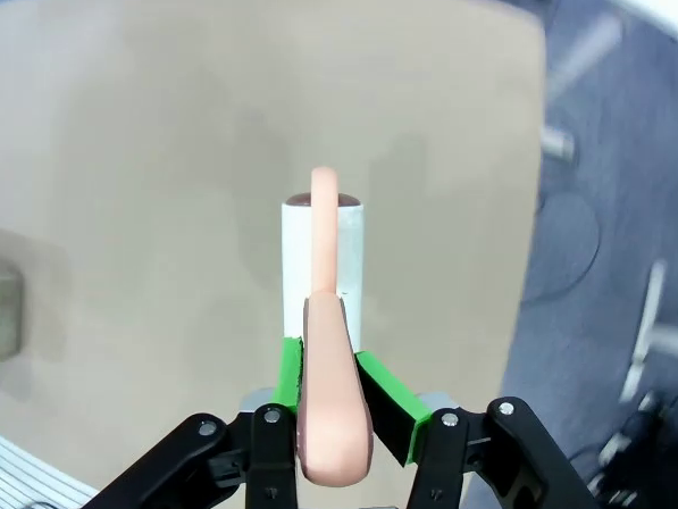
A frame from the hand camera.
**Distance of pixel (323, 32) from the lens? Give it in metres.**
0.356 m

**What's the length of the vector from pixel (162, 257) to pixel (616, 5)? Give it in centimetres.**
180.9 cm

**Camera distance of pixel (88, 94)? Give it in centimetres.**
37.1 cm

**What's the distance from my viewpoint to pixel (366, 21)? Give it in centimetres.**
35.4 cm

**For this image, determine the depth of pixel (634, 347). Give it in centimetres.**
114.3 cm

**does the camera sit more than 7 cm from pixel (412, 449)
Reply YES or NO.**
YES

